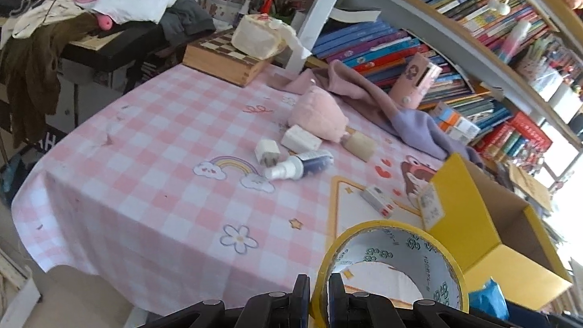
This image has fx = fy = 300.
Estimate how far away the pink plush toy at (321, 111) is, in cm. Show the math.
Physical span ≈ 7.2 cm
Edge pixels: (313, 134), (329, 93)
Apparent span = √((329 - 313)² + (134 - 93)²) = 44 px
Depth = focal length · physical span / apparent span = 300 · 7.2 / 44 = 49.1 cm
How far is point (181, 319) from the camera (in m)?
0.08
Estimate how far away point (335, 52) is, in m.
0.76
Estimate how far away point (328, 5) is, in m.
0.60
